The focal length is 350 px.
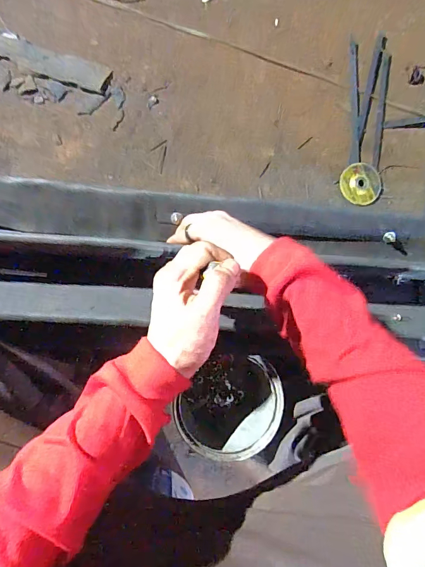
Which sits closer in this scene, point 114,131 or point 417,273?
point 417,273

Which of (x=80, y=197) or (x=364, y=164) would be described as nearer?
(x=80, y=197)

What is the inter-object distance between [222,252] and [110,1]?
2.534ft

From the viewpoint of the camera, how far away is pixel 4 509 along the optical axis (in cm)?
23.4

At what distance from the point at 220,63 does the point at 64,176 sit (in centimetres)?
42.3

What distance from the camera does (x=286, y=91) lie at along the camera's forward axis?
811 millimetres

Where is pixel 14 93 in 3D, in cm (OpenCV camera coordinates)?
(-40.7, -38.9, 72.9)

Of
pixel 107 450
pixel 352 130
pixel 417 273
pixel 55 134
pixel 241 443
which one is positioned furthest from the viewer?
pixel 352 130

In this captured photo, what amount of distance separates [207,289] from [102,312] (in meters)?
0.194

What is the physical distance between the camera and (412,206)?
2.622ft

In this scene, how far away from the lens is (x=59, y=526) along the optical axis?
0.765 ft

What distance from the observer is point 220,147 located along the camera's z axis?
0.777 metres

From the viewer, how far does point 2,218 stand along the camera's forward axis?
43.1cm

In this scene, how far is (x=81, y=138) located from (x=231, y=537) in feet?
2.381

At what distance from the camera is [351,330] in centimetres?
29.4

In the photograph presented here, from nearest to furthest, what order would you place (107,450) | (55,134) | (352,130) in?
(107,450)
(55,134)
(352,130)

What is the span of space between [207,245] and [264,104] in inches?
25.22

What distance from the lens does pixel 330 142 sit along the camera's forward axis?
0.799 meters

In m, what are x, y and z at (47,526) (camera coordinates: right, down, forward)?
(-0.108, 0.159, 0.232)

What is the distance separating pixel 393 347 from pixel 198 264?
0.171 metres

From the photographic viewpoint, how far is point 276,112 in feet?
2.641

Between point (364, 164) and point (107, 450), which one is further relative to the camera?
point (364, 164)

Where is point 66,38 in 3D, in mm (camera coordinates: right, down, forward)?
(-306, -511, 743)
